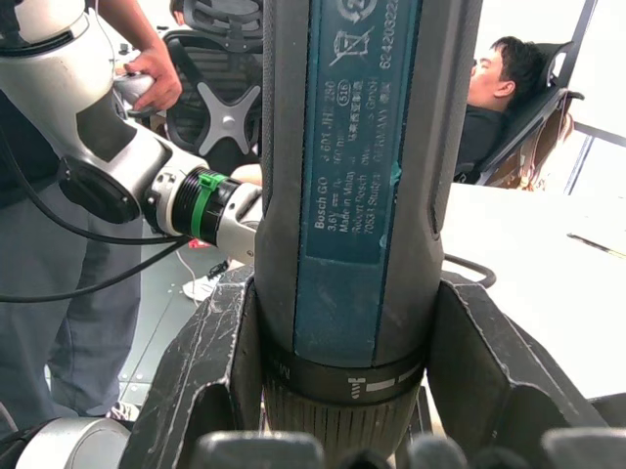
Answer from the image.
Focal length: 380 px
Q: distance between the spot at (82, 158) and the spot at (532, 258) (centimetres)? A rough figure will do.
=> The spot at (532, 258) lies at a distance from the spot at (82, 158) of about 46 centimetres.
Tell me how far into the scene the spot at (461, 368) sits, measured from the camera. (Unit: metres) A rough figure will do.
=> Measured from the camera, the spot at (461, 368) is 0.07 metres away.
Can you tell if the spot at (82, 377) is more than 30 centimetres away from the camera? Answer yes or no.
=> yes
